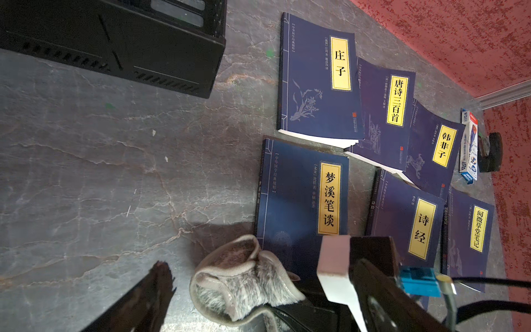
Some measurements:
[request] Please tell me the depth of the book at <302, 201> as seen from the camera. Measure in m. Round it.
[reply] 0.25m
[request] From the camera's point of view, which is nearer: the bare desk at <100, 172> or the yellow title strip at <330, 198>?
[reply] The bare desk
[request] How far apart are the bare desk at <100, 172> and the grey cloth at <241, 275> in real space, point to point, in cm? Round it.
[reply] 16cm
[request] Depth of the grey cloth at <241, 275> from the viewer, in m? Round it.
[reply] 0.17m
